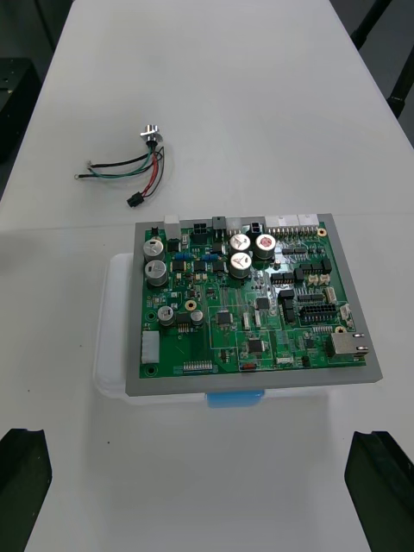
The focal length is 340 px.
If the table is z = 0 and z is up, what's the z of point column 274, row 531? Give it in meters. 0.000m.
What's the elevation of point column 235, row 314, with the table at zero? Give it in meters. 0.147m.
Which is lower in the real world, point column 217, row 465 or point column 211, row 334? Point column 217, row 465.
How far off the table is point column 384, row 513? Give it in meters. 0.302m.
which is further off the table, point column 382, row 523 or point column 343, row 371 Point column 382, row 523.
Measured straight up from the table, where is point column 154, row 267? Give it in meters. 0.162m.
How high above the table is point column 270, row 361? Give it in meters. 0.146m.
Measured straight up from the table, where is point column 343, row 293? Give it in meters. 0.151m.
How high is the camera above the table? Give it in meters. 0.398m.
